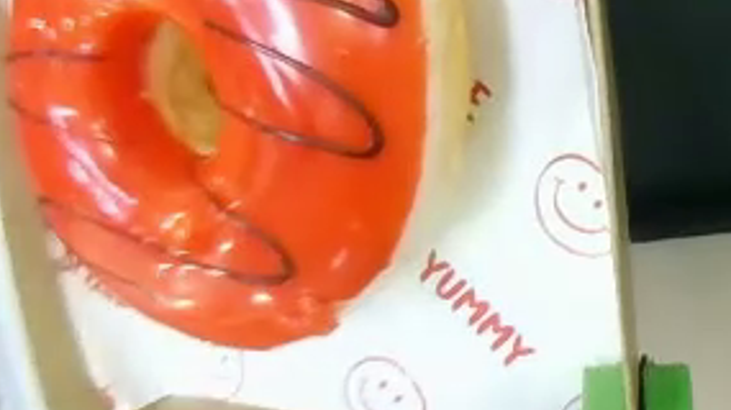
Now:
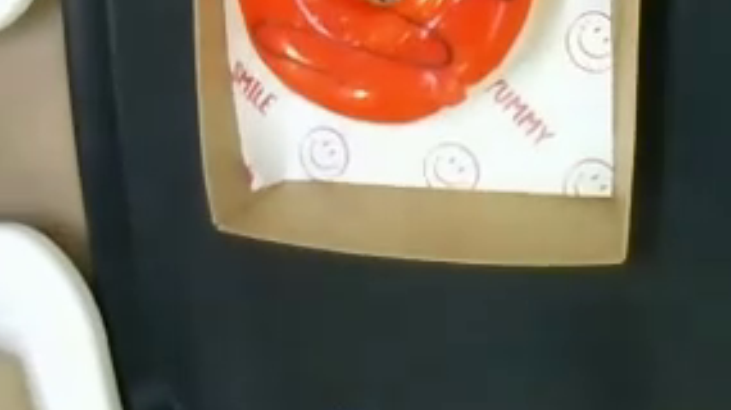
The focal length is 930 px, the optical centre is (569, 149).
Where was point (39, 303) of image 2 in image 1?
hidden
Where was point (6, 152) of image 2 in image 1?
out of view
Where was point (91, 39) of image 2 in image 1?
out of view
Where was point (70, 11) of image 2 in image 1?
out of view
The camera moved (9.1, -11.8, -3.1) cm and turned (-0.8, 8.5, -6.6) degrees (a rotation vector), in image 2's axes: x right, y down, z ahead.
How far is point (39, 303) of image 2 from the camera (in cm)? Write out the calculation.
Match in image 1: hidden, so can't triangulate
Estimated depth ≈ 33.0 cm
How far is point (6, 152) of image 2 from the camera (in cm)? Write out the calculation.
Match in image 1: out of view, so can't triangulate
Estimated depth ≈ 33.9 cm
